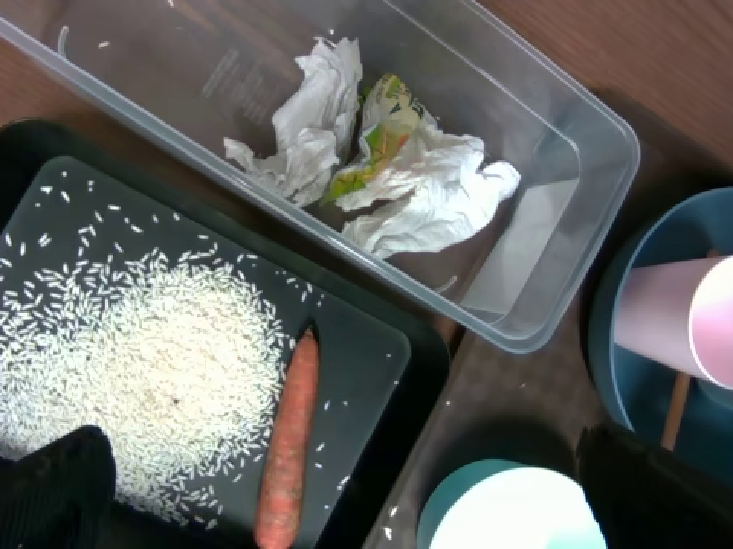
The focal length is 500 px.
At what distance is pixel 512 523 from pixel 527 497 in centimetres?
3.2

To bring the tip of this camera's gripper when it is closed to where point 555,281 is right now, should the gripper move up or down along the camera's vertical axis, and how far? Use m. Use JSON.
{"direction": "up", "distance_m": 0.030}

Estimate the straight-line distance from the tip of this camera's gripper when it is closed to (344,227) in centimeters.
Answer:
21.5

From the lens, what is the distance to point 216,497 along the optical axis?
0.967 ft

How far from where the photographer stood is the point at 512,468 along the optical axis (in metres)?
0.302

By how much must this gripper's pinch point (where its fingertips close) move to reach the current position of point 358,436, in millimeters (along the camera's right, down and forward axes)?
(0, 70, 223)

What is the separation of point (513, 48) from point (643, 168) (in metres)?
0.190

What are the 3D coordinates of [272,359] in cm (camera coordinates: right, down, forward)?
(-5.8, 5.2, 30.2)

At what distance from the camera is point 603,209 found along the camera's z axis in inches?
10.11

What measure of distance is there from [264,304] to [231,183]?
105mm

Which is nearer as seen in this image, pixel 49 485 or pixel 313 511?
pixel 49 485

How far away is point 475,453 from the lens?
339 millimetres

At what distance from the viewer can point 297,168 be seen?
0.852 ft

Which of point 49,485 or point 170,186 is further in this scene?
point 170,186

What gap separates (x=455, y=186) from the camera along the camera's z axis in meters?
0.304

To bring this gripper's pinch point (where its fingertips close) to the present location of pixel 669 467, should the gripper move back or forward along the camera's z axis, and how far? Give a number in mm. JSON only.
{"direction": "back", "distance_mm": 20}

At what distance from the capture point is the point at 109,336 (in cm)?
27.8

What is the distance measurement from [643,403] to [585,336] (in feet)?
0.224

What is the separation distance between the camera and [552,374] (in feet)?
1.161

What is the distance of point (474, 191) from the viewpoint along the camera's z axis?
1.058ft

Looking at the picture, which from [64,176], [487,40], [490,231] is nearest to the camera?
[487,40]

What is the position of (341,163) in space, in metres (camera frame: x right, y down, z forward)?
(-0.014, -0.058, 0.259)

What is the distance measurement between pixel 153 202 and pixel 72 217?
0.148ft

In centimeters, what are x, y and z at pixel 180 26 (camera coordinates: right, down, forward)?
(-11.1, -14.8, 28.9)

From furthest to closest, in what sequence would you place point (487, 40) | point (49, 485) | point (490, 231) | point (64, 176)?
point (490, 231)
point (64, 176)
point (487, 40)
point (49, 485)

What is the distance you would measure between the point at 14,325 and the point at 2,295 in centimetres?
1.8

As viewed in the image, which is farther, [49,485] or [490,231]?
[490,231]
